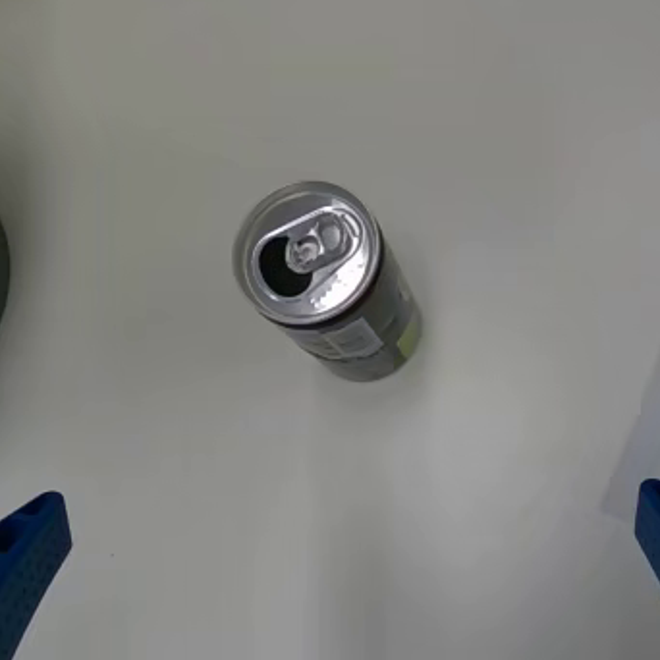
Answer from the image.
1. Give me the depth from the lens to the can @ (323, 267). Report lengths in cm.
The z-distance from the camera to the can @ (323, 267) is 25.9 cm.
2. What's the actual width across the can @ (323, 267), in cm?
To fit around the can @ (323, 267), the fingers should spread 4.7 cm.
